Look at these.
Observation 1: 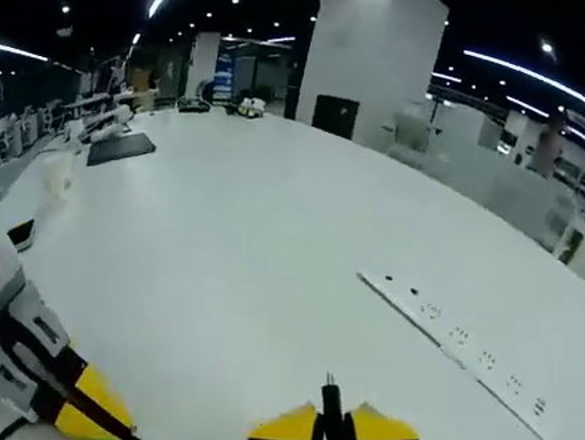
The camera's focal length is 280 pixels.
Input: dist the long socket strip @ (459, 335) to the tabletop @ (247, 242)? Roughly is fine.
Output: about 0.27 m
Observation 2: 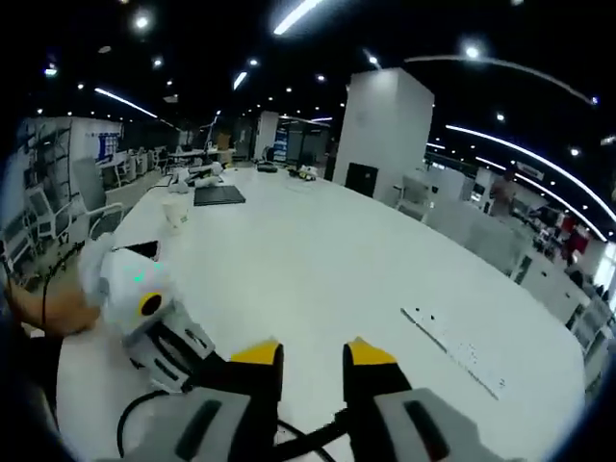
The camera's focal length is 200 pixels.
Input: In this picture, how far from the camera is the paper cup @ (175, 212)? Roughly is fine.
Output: about 0.38 m
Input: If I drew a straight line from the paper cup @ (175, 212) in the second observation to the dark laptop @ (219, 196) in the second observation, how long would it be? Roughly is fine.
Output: about 0.35 m
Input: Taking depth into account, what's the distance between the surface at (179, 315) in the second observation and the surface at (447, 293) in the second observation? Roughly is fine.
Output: about 0.49 m
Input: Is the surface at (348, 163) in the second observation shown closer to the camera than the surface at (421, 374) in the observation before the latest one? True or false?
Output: false
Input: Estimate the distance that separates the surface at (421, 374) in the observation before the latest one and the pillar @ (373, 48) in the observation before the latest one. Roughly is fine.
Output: about 2.96 m
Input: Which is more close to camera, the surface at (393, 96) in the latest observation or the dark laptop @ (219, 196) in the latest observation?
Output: the dark laptop @ (219, 196) in the latest observation
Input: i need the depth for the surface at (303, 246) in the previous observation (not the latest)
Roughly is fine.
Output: about 0.35 m
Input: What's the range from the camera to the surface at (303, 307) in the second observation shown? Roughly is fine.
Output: about 0.29 m
